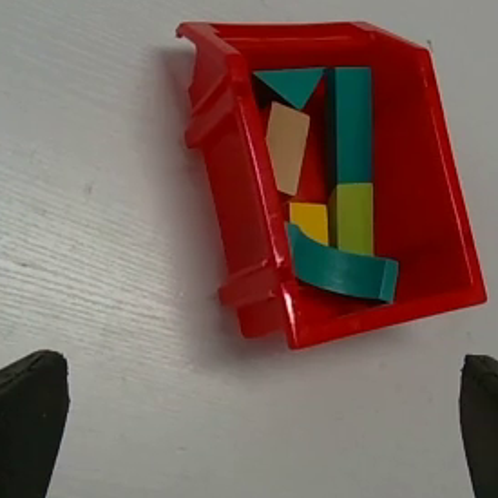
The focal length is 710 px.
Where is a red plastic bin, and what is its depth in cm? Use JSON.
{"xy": [421, 218], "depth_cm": 39.9}
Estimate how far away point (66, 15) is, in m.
0.378
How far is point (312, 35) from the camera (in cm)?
39.6
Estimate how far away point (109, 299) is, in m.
0.368
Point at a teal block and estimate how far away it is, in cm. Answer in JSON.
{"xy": [348, 87], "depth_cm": 40.9}
